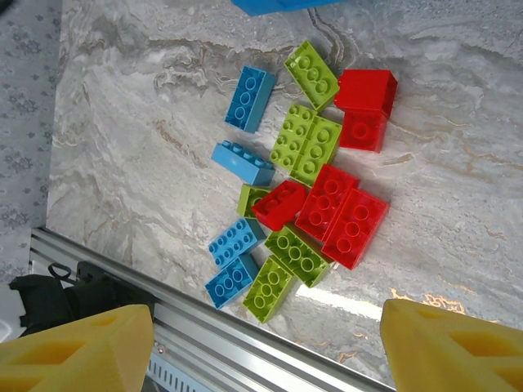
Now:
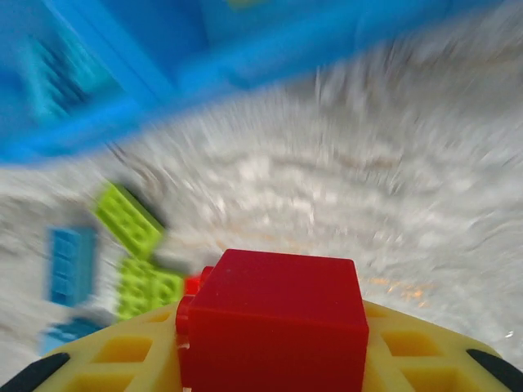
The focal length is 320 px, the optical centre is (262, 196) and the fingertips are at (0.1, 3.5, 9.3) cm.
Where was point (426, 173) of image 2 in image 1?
out of view
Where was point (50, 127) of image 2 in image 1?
out of view
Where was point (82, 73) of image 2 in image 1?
out of view
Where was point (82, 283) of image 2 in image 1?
[254, 117]
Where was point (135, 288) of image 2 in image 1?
[298, 127]
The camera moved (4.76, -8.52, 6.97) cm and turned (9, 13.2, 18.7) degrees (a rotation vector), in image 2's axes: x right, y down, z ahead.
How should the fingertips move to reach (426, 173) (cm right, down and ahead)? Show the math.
Match in image 1: out of view, so can't triangulate
Depth by eye ~ 18.6 cm
Right of the camera = (x - centre x) * depth / focal length = (426 - 262) * 18.6 / 320 = 9.5 cm
Down from the camera = (y - centre y) * depth / focal length = (173 - 196) * 18.6 / 320 = -1.3 cm
Offset = (right, down, depth) - fingertips = (9.5, -1.3, 18.6) - (0.1, 3.5, 9.3) = (9.4, -4.8, 9.3) cm
Would the fingertips close on that exact spot? no
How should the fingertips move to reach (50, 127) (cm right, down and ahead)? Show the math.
Match in image 1: out of view, so can't triangulate
Depth by eye ~ 21.5 cm
Right of the camera ~ -14.5 cm
Down from the camera ~ -4.7 cm
Offset = (right, down, depth) - fingertips = (-14.5, -4.7, 21.5) - (0.1, 3.5, 9.3) = (-14.6, -8.2, 12.2) cm
Would the fingertips close on that exact spot? no
